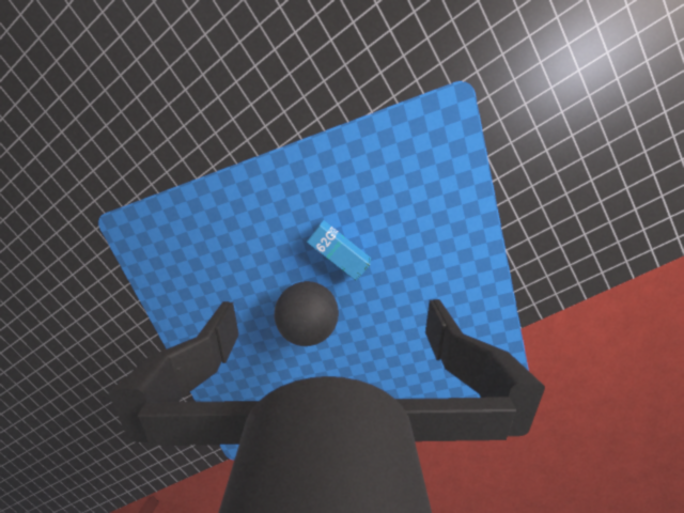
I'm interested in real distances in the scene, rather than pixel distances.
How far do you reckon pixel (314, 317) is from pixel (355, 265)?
About 5.5 cm
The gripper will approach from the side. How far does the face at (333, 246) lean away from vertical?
About 89°
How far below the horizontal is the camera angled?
About 72°
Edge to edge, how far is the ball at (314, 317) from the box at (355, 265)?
About 2.2 cm
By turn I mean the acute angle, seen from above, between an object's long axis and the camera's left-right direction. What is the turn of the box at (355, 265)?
About 38°
